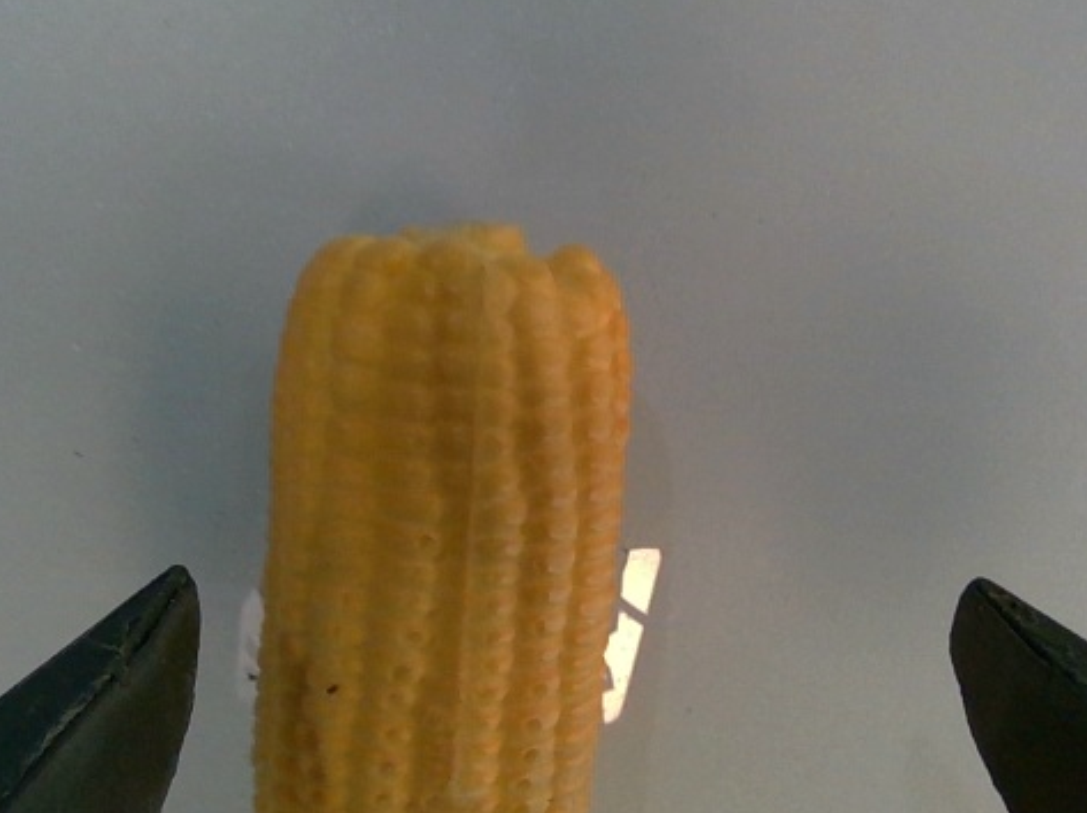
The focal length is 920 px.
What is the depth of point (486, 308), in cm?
11.3
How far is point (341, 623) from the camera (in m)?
0.114
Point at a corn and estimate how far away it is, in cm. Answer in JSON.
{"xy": [456, 366], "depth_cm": 11.1}
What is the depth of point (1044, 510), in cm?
16.2
